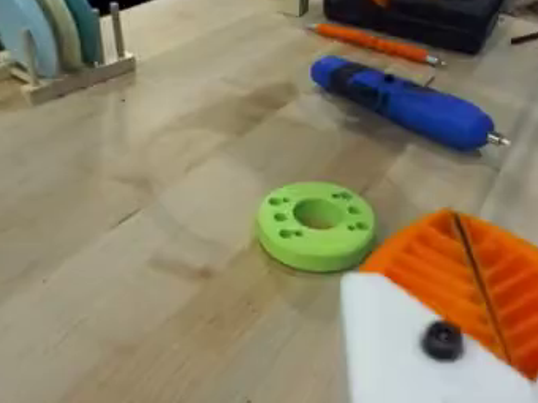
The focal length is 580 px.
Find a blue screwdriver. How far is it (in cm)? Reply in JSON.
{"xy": [435, 114], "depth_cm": 55.0}
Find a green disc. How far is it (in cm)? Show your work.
Pixel: (315, 217)
Edge pixels: (257, 226), (374, 226)
Size in the image = 374 - 257 = 117 px
Actual size ≈ 8.6 cm
Distance = focal length * actual size / size in the image = 580 * 8.6 / 117 = 42.6 cm
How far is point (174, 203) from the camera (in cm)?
45.6
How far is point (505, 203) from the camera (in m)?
0.503
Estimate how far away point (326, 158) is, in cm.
53.1
